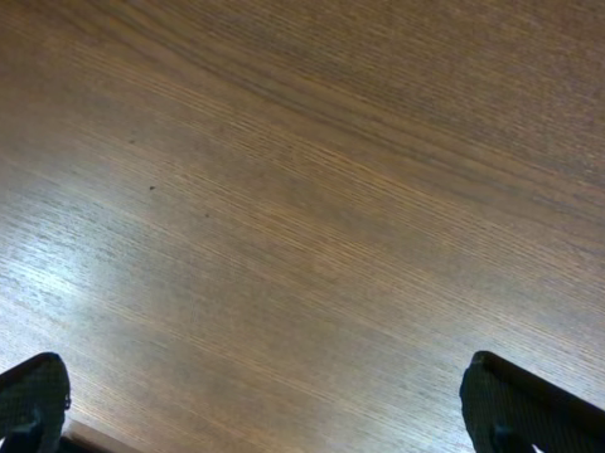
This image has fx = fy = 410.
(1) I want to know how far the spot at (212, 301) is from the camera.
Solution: 28.5 centimetres.
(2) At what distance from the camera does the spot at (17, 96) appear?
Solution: 25.8 centimetres.
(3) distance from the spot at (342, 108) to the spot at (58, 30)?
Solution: 18.4 centimetres.
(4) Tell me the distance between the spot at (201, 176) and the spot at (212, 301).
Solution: 8.9 centimetres.
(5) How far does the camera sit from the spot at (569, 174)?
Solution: 23.9 centimetres.
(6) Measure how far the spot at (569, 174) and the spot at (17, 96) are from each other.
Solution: 34.5 centimetres.
